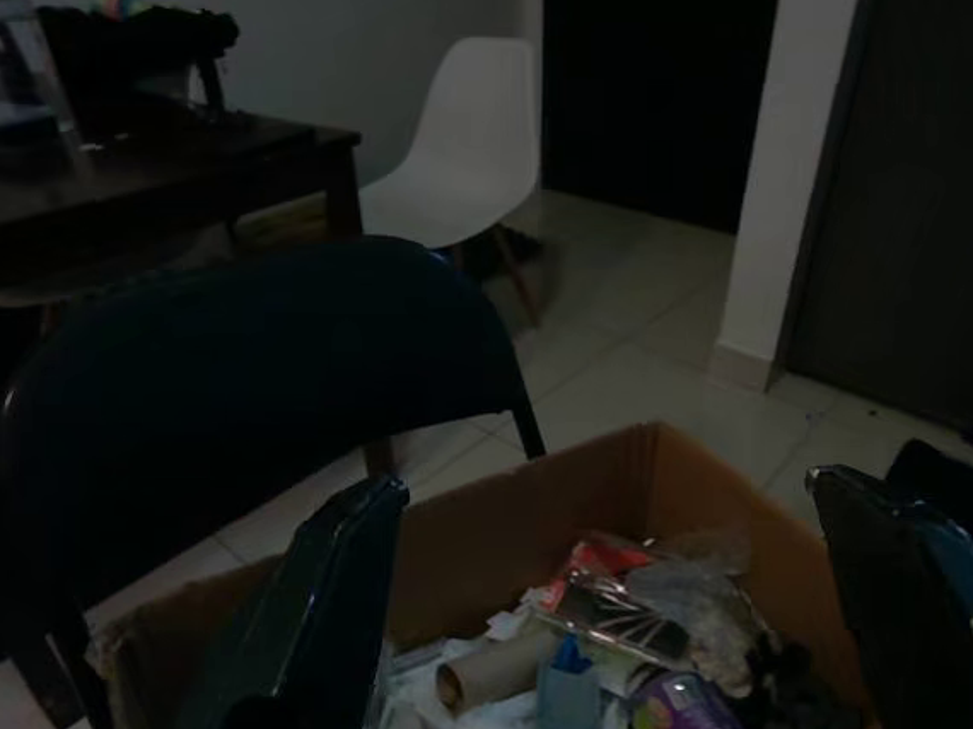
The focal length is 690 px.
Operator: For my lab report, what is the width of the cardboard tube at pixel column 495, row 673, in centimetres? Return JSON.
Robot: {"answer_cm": 3.7}
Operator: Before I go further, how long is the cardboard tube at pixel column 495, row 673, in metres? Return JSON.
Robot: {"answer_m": 0.087}
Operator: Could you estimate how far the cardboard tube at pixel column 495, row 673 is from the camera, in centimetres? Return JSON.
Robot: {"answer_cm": 50.2}
